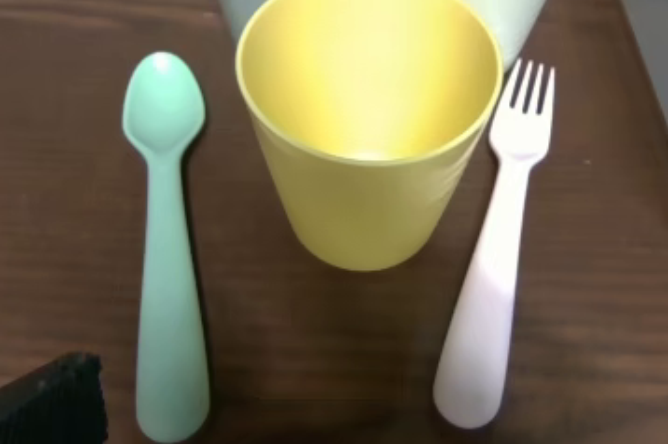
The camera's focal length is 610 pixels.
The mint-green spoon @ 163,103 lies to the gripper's left.
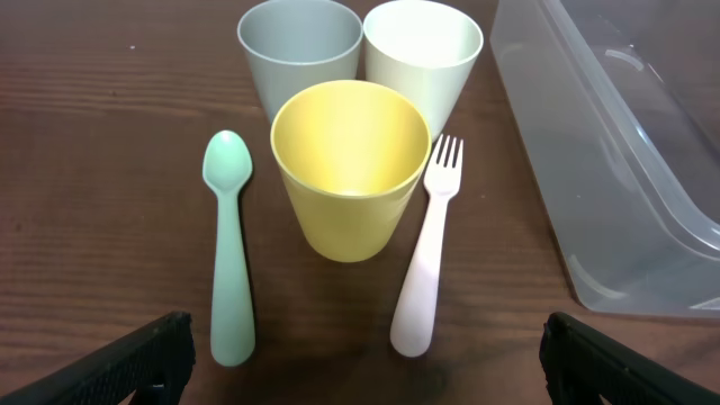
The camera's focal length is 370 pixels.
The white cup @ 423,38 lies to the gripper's right.
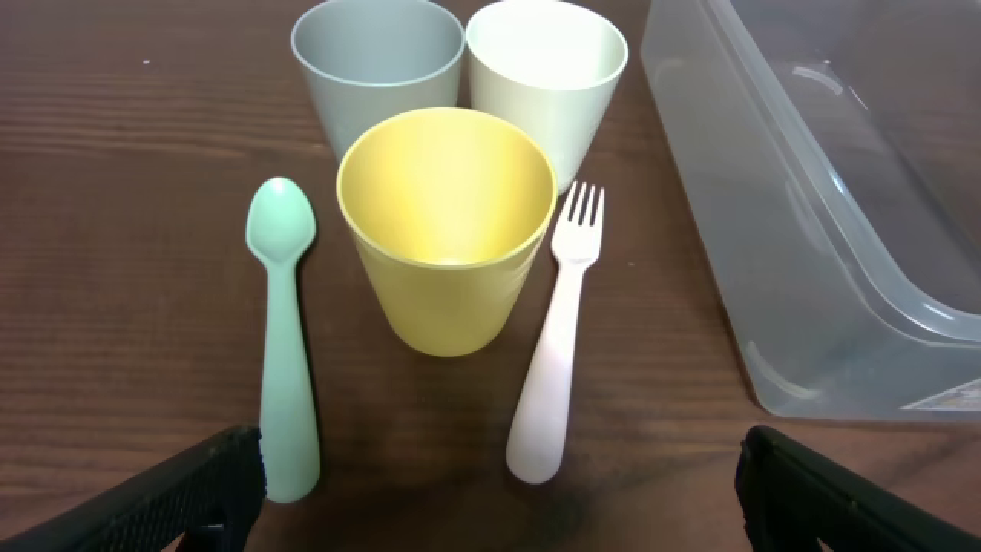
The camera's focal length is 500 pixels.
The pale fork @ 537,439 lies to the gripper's right.
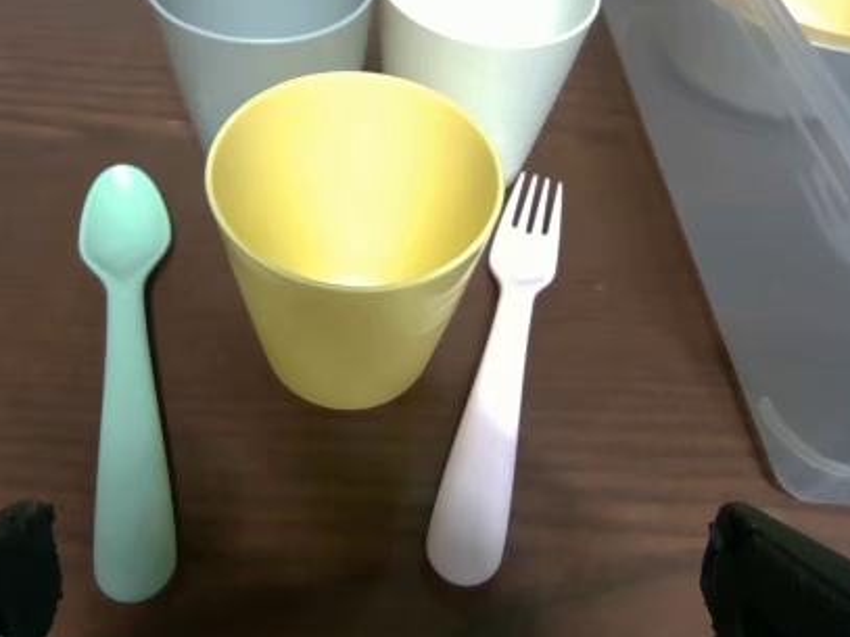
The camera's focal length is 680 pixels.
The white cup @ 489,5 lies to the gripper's right.
